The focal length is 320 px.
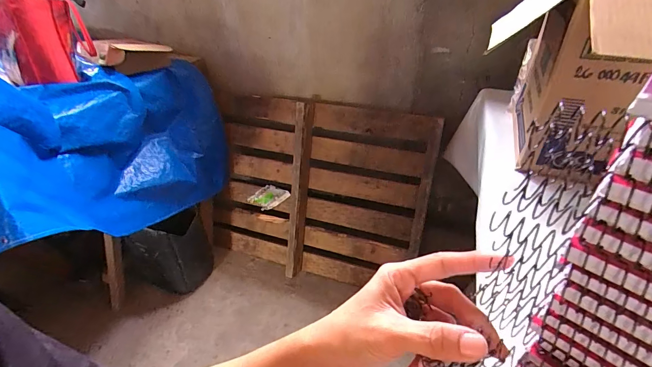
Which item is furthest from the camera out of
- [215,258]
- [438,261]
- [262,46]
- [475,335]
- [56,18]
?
[215,258]

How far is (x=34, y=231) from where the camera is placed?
1.809 ft

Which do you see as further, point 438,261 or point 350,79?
point 350,79

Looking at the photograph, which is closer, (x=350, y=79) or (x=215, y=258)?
(x=350, y=79)

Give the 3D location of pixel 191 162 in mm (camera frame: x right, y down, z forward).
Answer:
(-493, -77, 1189)

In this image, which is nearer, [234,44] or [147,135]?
[147,135]

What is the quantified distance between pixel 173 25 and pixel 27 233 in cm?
95.9

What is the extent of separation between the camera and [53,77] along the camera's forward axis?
860 mm

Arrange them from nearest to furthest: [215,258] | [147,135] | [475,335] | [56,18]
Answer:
[475,335] → [56,18] → [147,135] → [215,258]

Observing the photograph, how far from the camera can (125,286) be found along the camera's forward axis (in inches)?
49.81

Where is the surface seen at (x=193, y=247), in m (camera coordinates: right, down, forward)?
(-0.599, 0.291, 1.473)

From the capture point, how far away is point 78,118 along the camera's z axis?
863 millimetres

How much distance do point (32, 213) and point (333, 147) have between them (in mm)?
865

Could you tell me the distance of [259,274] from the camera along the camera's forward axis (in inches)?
52.94

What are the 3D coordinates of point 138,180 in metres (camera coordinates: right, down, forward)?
(-0.610, -0.009, 1.055)

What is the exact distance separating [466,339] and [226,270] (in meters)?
1.415

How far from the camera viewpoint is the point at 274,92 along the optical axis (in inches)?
51.45

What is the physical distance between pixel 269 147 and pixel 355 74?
1.417 ft

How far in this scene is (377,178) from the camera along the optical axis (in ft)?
3.906

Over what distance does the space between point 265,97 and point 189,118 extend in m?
0.307

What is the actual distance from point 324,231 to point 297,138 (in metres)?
0.391

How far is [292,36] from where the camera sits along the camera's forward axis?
3.793 ft

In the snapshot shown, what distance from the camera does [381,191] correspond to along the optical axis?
1196 millimetres
